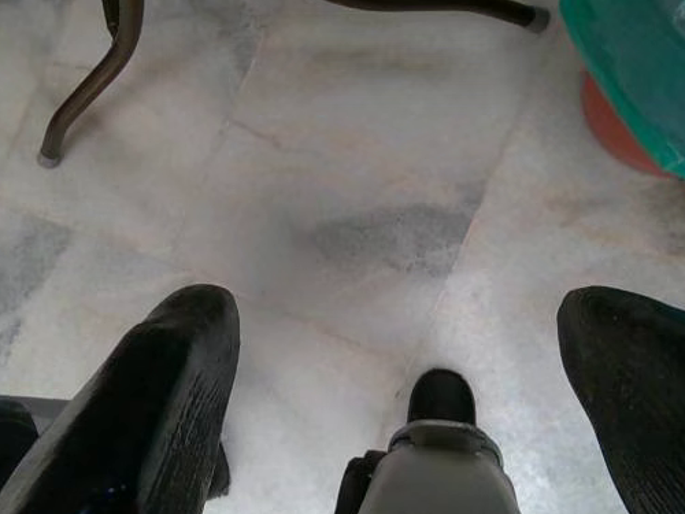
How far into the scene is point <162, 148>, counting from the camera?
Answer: Looks like 70.0 cm.
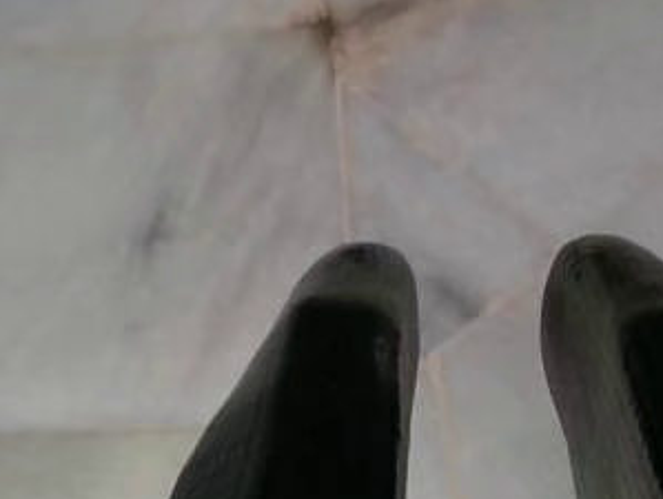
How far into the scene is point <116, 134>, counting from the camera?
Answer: Looks like 78.7 cm.
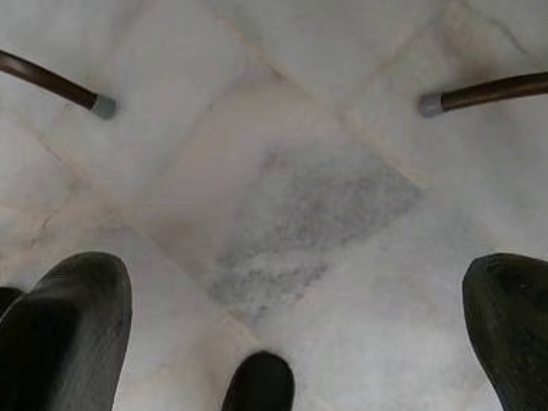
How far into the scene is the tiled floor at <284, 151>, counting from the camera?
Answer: Looks like 69.1 cm.
